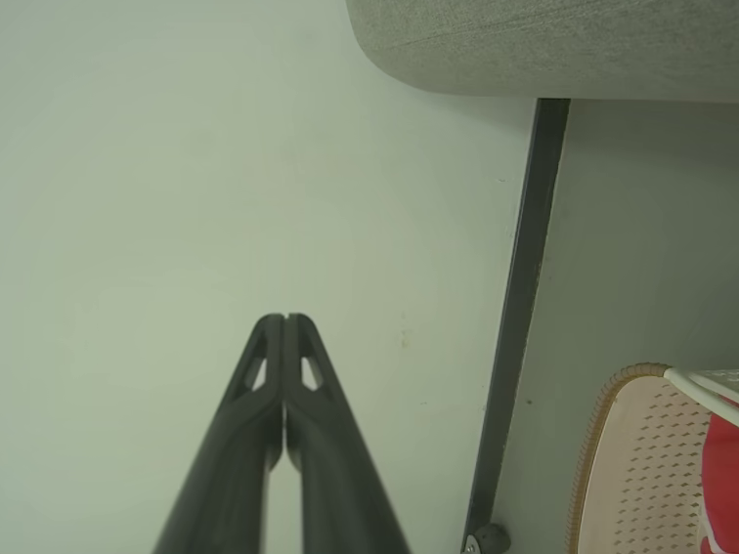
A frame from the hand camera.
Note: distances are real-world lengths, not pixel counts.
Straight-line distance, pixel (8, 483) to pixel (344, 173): 0.66 m.
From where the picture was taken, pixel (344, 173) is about 0.63 m away.
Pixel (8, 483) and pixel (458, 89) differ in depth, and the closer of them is pixel (458, 89).
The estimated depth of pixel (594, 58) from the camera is 0.24 m.
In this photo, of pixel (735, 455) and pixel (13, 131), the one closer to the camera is pixel (735, 455).
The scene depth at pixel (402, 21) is 0.36 m.
